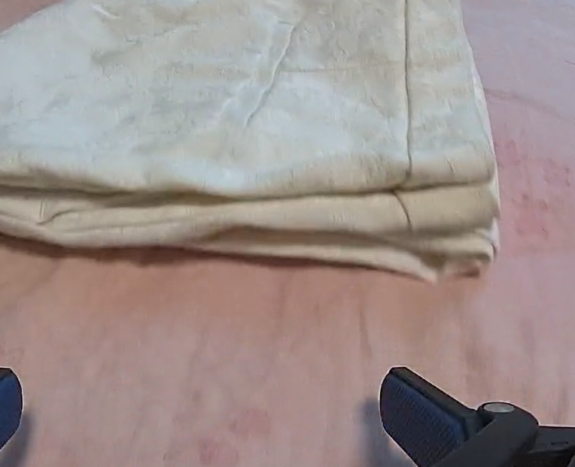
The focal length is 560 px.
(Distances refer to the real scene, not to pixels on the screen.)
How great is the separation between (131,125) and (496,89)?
0.735ft

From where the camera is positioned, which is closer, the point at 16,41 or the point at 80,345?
the point at 80,345

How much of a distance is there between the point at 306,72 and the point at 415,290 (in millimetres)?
129

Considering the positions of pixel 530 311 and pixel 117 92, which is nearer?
pixel 530 311

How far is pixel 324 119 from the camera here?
24.0cm

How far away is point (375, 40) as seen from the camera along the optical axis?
27.8cm

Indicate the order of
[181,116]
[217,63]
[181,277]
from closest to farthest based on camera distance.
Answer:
[181,277] → [181,116] → [217,63]

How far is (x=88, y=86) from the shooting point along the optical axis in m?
0.28

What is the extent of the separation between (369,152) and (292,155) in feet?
0.10

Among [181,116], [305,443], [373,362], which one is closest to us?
[305,443]

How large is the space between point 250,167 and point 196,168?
2.0 cm

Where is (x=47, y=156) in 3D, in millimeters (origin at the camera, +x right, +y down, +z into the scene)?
(-88, -29, 195)

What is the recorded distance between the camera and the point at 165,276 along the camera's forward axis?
20.3 centimetres

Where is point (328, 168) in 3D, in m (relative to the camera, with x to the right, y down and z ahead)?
(0.015, -0.023, 0.198)

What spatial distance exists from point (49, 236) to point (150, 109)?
0.280 ft

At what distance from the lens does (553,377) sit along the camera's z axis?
0.17 m

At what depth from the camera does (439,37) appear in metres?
0.27

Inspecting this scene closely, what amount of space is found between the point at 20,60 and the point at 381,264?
224 millimetres

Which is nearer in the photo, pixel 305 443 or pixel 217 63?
pixel 305 443

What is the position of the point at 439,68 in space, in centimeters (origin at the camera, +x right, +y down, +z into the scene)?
(7.3, -7.7, 25.4)

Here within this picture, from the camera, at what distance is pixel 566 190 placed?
0.25m

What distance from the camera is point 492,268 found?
20.7 centimetres

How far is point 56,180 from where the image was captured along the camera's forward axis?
193mm
